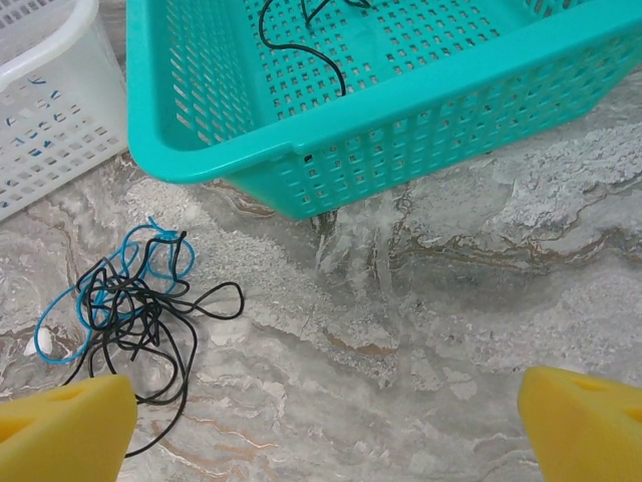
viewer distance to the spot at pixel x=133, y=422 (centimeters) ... 9.5
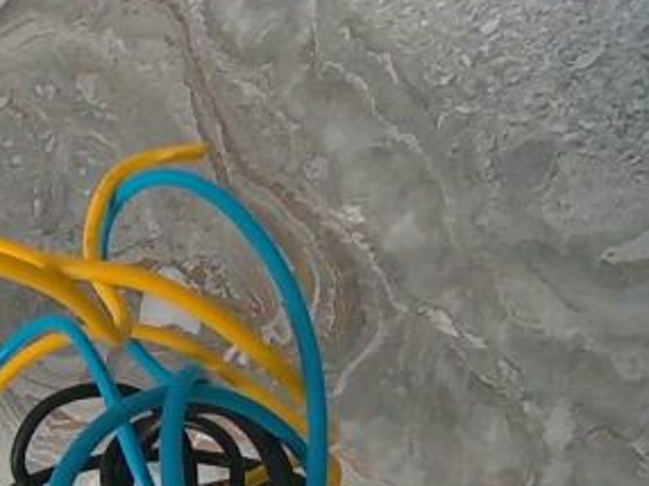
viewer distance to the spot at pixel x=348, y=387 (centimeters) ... 19.7
